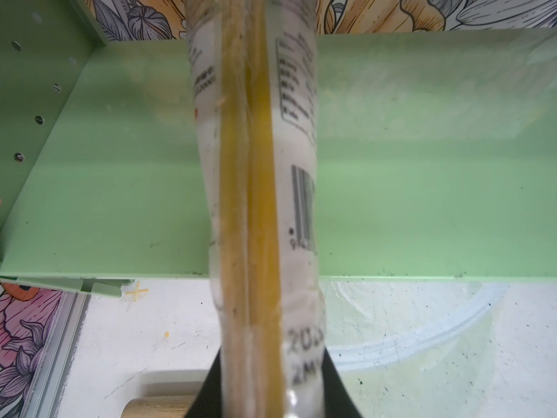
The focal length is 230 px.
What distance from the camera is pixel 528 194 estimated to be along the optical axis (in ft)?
0.464

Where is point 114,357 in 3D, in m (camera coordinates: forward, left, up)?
(0.222, 0.156, -0.131)

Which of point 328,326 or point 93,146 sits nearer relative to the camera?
point 93,146

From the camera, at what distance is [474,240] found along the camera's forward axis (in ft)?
0.431

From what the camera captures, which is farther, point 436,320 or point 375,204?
point 436,320

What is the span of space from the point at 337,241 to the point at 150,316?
8.24 inches

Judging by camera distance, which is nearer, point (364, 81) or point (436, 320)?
point (364, 81)

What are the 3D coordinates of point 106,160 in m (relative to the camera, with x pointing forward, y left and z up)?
(0.156, 0.118, 0.031)

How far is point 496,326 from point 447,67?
22.4 cm

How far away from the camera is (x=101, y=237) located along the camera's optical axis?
0.135m

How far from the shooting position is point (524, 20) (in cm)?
27.9

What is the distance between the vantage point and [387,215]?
138 millimetres

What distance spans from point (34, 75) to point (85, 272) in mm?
137

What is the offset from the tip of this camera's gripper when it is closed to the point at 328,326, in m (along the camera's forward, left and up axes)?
(0.135, -0.051, -0.058)

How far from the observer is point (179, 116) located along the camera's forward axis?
0.170 m

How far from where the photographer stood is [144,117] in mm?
170

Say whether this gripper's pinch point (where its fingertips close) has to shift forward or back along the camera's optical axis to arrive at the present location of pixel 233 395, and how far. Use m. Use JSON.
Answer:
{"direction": "back", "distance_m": 0.035}

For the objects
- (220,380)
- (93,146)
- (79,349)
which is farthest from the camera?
(79,349)

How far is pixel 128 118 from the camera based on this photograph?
0.169m

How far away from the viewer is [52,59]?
6.58 inches

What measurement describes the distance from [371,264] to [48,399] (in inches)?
12.24

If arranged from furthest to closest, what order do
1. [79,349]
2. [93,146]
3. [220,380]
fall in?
[79,349] → [93,146] → [220,380]

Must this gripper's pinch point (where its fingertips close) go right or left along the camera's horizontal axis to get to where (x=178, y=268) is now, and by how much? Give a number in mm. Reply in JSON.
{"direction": "left", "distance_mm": 52}

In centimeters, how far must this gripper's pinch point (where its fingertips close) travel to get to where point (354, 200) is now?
8.5

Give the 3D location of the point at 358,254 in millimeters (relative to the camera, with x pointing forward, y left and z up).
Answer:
(129, -43, -23)

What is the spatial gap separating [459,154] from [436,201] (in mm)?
38

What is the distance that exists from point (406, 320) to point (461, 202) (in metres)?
0.140
